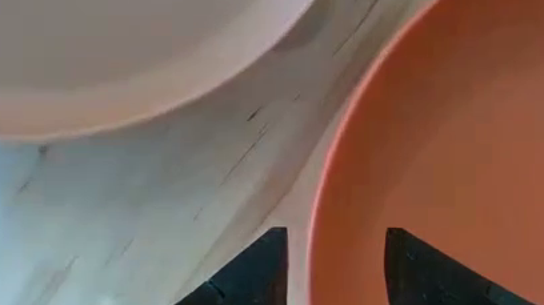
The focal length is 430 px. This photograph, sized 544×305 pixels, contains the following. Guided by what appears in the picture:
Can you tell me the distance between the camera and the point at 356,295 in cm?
14.8

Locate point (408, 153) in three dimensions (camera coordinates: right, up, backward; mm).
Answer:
(50, -1, -154)

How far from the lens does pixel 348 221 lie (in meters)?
0.142

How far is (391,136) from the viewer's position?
14.6cm

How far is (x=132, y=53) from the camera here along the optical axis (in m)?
0.130

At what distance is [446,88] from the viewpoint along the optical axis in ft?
0.501

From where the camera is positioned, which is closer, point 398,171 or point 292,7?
point 292,7

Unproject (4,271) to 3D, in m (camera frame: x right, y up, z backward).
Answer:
(-0.079, -0.035, -0.131)

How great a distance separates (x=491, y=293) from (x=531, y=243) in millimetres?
131

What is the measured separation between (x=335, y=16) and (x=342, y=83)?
0.073 ft

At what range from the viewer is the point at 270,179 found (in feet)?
0.486

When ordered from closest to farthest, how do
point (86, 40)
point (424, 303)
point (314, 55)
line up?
point (424, 303) → point (86, 40) → point (314, 55)

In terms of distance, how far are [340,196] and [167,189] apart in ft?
0.181

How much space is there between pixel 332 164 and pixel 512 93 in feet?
0.295

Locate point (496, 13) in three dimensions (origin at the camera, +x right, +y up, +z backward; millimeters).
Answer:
(78, 48, -145)

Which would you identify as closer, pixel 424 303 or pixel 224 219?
pixel 424 303

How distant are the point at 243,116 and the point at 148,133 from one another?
3.0cm

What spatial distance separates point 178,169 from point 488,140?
0.117 meters

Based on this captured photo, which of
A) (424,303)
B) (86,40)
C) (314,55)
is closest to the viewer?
(424,303)

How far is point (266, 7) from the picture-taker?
133 mm

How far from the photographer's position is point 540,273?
0.178 metres

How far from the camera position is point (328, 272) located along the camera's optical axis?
13.6 cm
